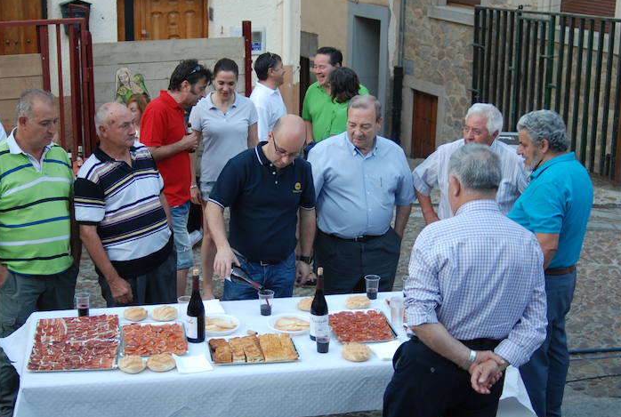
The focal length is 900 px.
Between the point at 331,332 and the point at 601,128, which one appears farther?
the point at 601,128

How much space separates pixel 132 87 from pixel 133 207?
13.3 feet

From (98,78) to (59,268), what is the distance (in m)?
4.46

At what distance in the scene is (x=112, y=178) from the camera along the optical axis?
4.81 m

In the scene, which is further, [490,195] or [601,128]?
[601,128]

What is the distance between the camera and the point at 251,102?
284 inches

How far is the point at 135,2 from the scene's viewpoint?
37.0 ft

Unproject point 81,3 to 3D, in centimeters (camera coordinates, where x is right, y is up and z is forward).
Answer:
(-274, 246, 1074)

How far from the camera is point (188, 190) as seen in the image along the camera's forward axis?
662cm

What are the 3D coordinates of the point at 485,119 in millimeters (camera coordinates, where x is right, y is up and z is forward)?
(1001, 509, 5205)

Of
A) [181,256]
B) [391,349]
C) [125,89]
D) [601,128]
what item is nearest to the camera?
[391,349]

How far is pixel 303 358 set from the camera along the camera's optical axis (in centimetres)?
409

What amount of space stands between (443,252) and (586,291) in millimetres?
4265

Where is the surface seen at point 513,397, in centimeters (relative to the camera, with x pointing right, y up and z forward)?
(91, -85, 408)

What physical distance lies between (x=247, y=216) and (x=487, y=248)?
198cm

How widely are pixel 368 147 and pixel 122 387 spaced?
2.23 meters

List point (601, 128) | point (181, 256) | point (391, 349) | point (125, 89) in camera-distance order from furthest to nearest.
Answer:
point (601, 128) → point (125, 89) → point (181, 256) → point (391, 349)

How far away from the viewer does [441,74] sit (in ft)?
54.2

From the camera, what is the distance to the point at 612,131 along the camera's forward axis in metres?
11.5

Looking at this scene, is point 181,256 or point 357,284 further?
point 181,256

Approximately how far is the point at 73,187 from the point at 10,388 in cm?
116

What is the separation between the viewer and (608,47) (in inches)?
437

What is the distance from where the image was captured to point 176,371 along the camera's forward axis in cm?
391
